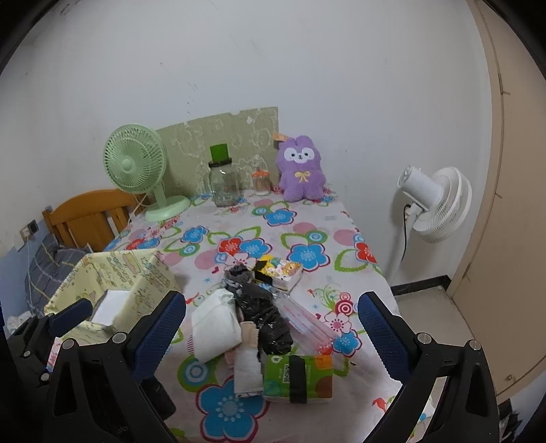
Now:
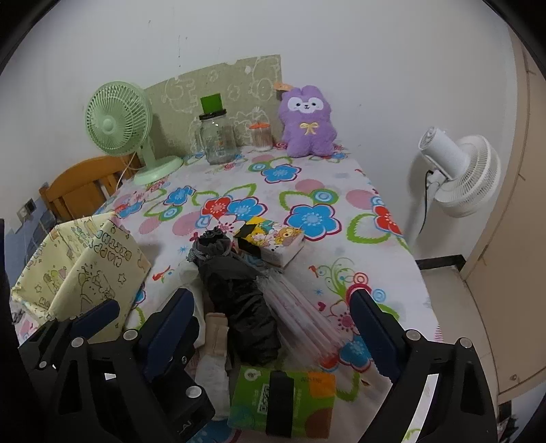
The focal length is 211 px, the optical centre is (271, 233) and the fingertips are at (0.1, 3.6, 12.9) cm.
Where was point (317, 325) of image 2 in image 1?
[318, 327]
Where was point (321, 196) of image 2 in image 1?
[314, 236]
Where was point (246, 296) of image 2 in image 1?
[267, 310]
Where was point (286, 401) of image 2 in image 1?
[301, 374]
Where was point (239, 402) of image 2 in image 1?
[269, 378]
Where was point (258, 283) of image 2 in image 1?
[273, 301]
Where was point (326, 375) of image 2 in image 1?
[325, 355]
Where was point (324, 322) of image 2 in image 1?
[322, 325]
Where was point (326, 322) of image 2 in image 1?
[323, 325]
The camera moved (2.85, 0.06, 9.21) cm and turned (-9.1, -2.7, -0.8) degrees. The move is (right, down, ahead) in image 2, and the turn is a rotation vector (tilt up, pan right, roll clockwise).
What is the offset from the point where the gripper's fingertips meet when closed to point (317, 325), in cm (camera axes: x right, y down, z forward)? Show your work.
In image 1: (318, 327)
Lens distortion: too large to triangulate
Depth by eye ≈ 16.5 cm
Right of the camera ≈ 4.0 cm
Down from the camera ≈ 7.9 cm
From the fingertips = (right, down, depth) − fingertips = (4.0, 7.9, 16.5) − (0.1, 3.6, 12.9) = (3.9, 4.3, 3.6) cm
Between the fingers? no
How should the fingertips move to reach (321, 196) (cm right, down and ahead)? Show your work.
In image 1: (314, 236)
Lens distortion: small
Without the rotation = (314, 236) rotated by (9.1, 2.7, 0.8) degrees = (325, 203)
Shift in y = 203 − 196 = 7 px, too small to triangulate
Depth by eye ≈ 34.1 cm
Right of the camera ≈ 8.4 cm
Down from the camera ≈ -6.2 cm
From the fingertips = (right, down, depth) − fingertips = (8.4, -6.2, 34.1) − (0.1, 3.6, 12.9) = (8.3, -9.8, 21.2) cm
Between the fingers? no
